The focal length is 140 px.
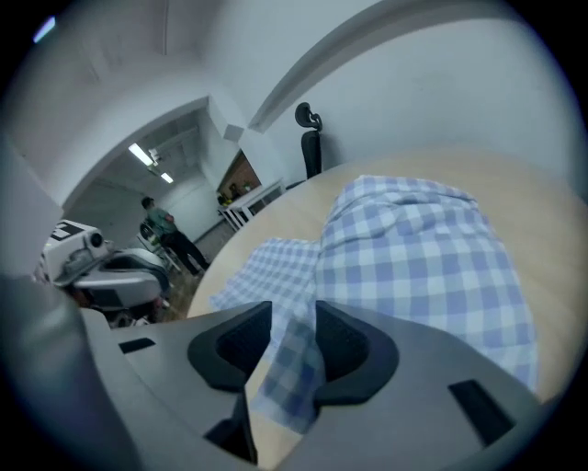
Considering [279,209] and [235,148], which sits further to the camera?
[235,148]

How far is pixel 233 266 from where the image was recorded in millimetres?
317

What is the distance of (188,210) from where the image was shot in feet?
16.00

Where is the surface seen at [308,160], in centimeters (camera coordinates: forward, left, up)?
(79.9, -10.5, 45.3)

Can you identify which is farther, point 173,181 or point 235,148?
point 173,181

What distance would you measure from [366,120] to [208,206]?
608.2 cm

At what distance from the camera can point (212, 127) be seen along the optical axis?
2.08m

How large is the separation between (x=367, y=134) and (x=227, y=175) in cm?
356.2

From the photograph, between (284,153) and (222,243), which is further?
(222,243)

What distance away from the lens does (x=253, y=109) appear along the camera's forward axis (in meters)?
1.14

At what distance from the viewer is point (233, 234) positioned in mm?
3498

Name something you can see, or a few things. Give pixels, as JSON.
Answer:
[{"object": "checked cloth", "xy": [295, 369]}]

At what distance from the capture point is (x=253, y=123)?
1.35m

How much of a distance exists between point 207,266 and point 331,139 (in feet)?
9.75

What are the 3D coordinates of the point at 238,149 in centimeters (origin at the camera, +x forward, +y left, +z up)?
(198.4, 86.1, 137.2)

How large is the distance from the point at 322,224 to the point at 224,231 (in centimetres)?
460.4

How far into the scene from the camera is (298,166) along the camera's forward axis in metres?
1.46

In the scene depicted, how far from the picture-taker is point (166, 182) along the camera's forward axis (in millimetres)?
4189
